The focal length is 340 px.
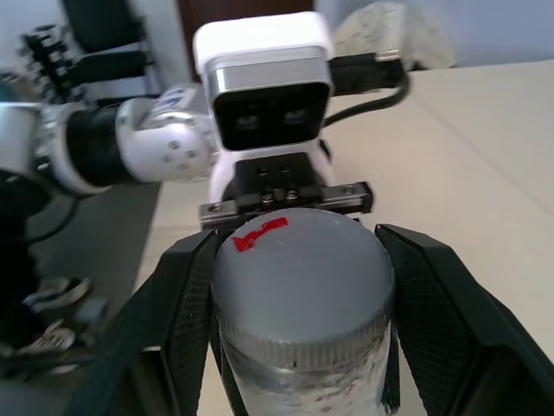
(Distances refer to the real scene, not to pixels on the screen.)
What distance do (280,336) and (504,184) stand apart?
41.9 centimetres

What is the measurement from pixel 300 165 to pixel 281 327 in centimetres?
9.5

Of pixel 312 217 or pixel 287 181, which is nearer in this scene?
pixel 312 217

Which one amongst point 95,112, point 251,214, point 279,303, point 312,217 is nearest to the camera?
point 279,303

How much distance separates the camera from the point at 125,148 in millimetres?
232

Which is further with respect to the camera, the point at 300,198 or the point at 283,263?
the point at 300,198

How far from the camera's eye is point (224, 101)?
12.2 cm

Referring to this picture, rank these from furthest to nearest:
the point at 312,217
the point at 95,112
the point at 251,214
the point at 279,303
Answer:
the point at 95,112, the point at 251,214, the point at 312,217, the point at 279,303

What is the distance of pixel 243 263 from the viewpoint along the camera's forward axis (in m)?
0.090

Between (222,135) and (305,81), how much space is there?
0.043 m

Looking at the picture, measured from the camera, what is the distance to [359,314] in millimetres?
76

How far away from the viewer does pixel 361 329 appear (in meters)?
0.074

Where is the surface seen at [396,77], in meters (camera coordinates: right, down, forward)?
(0.053, -0.053, 0.142)

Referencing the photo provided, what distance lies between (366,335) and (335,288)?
0.041 ft

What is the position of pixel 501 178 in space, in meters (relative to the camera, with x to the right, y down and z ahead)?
(0.274, -0.031, 0.399)

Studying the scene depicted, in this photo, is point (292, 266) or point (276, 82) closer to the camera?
point (292, 266)

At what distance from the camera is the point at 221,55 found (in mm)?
117

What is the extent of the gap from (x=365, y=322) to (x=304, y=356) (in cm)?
1.5

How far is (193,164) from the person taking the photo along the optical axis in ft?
0.793

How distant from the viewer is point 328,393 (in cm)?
8.0

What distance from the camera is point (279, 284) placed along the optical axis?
83 millimetres

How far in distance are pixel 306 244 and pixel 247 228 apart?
1.9cm

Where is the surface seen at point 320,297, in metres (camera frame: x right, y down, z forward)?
(0.012, 0.022, 0.080)
